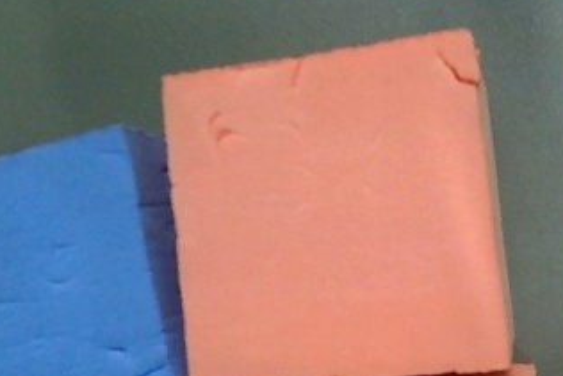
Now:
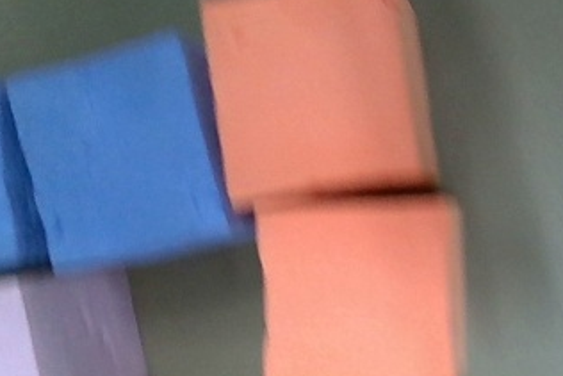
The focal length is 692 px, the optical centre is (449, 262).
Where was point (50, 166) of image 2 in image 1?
out of view
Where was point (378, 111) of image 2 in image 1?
[440, 260]
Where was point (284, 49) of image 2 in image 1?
[289, 155]
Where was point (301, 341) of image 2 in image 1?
out of view
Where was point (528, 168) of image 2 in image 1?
out of view
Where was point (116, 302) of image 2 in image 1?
out of view
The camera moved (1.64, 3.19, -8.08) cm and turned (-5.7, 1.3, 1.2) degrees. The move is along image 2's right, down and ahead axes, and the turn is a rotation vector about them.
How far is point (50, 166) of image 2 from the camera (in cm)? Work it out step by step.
Match in image 1: out of view, so can't triangulate
Estimated depth ≈ 21.3 cm
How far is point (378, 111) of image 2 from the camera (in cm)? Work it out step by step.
Match in image 1: (440, 260)
Lens distortion: small
Corrected for the turn = (440, 260) rotated by (5.7, -1.3, -1.2) degrees = (423, 191)
Disparity in y = 191 - 111 = 80 px
Pixels from centre = 191 - 262 = -71 px
Depth = (focal length * move down - pixels from centre * move ahead) / disparity = (692 * 3.19 - (-71) * (-8.08)) / 80 = (2207.48 - 573.68) / 80 = 1633.8 / 80 = 20.4 cm
